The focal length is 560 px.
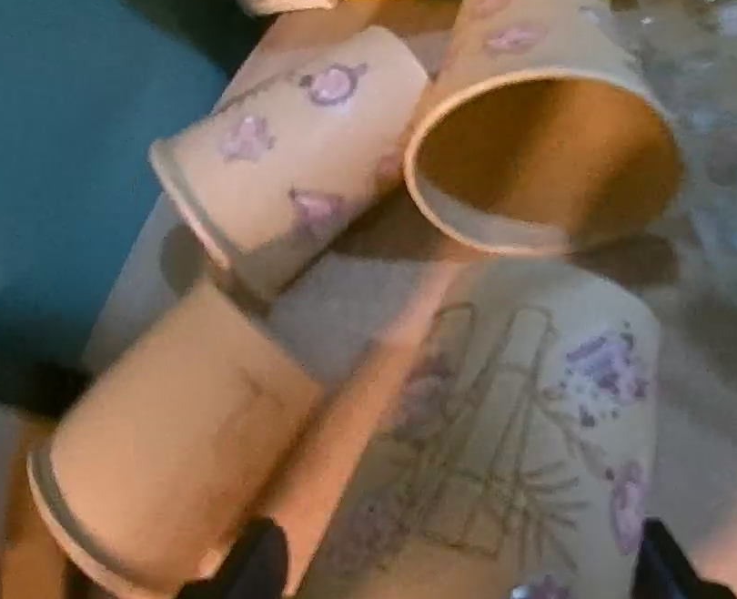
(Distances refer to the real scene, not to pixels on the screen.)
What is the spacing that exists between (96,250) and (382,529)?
0.229 metres

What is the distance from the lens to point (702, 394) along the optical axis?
0.129 meters

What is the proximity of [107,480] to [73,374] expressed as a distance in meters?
0.097

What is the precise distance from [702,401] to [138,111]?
277 millimetres

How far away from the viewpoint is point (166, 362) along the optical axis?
144 mm

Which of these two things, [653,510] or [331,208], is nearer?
[653,510]

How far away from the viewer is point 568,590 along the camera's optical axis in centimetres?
7.5

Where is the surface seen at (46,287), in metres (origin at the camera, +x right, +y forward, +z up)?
(-0.155, 0.239, 0.012)

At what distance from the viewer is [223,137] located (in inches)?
6.14

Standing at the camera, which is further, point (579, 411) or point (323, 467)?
point (323, 467)

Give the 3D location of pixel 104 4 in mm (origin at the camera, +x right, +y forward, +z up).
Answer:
(-136, 231, 152)

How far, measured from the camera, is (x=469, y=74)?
0.402 ft

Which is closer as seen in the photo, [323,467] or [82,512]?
[82,512]

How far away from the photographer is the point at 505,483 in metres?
0.083

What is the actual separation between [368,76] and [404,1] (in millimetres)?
130

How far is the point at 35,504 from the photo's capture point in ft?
0.555

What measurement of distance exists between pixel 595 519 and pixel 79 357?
9.90 inches

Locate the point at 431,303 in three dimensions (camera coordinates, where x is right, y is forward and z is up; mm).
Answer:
(20, 177, -1)

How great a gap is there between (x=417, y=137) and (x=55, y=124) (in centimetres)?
19.5

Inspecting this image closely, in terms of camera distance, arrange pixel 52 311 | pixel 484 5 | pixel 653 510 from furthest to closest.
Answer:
pixel 52 311
pixel 484 5
pixel 653 510

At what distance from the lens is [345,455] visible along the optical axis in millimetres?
169

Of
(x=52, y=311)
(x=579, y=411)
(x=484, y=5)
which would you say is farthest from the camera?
(x=52, y=311)

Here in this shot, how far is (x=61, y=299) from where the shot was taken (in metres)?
0.245
